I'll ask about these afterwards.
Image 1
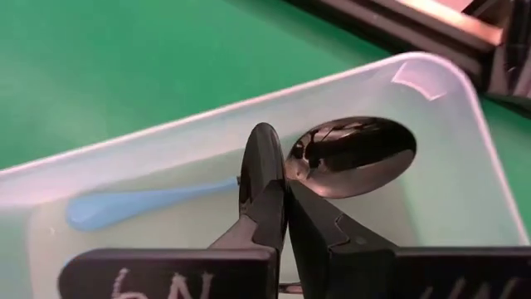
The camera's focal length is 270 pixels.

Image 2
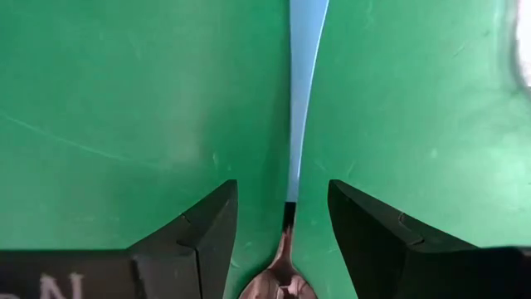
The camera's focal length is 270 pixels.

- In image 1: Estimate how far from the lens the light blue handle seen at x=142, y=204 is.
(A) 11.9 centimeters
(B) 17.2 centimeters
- (B) 17.2 centimeters
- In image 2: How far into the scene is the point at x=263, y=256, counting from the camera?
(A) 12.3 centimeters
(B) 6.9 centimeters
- (A) 12.3 centimeters
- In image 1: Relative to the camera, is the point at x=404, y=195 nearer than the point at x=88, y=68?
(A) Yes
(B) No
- (A) Yes
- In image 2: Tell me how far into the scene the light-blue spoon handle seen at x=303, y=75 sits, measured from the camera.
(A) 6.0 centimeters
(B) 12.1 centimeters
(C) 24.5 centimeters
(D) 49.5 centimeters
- (B) 12.1 centimeters
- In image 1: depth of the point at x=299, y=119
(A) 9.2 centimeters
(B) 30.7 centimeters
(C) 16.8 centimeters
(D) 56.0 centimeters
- (C) 16.8 centimeters
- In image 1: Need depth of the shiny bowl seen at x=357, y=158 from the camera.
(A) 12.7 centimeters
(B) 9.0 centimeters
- (A) 12.7 centimeters
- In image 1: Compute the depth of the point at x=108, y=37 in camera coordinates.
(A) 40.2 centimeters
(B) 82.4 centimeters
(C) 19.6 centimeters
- (C) 19.6 centimeters
